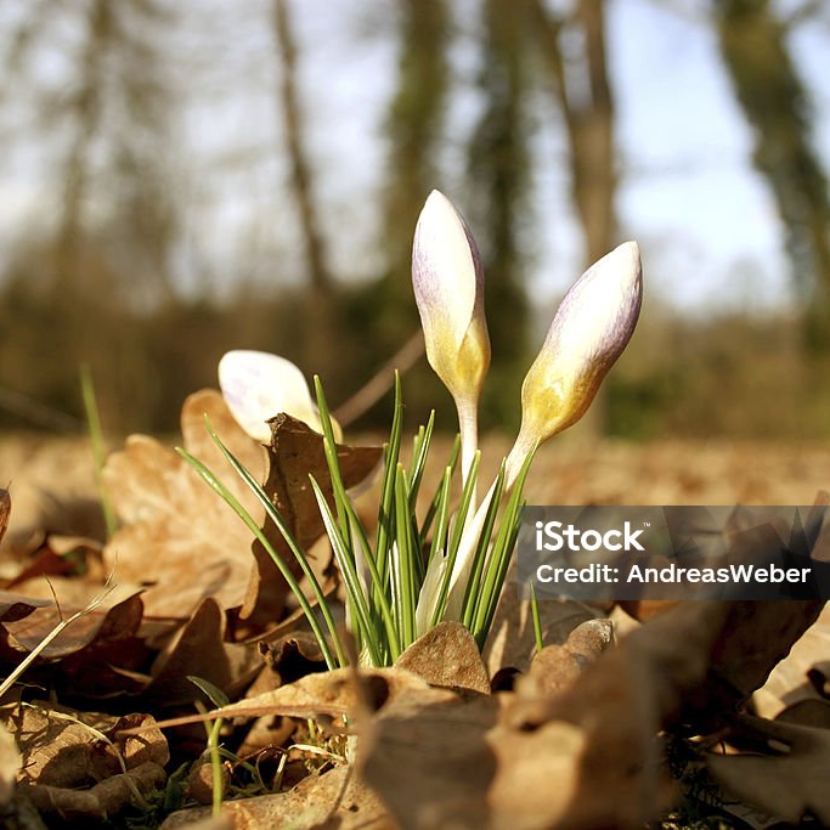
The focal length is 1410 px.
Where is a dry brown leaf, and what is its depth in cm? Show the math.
Position in the image: (709, 655)
Edges: (549, 703), (820, 608)
Apparent size = sqrt((820 - 549)^2 + (703 - 608)^2) = 287 px
Physical size: about 4.1 cm
Distance from the camera = focal length * physical size / apparent size = 1410 * 4.1 / 287 = 20.1 cm
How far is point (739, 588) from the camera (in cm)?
19.9
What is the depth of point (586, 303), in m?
0.213
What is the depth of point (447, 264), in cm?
21.9
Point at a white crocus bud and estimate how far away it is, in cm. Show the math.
Position in the image: (451, 310)
Edges: (434, 191), (463, 474)
Apparent size = sqrt((463 - 434)^2 + (474 - 191)^2) = 284 px
Physical size: about 4.5 cm
Distance from the camera = focal length * physical size / apparent size = 1410 * 4.5 / 284 = 22.3 cm
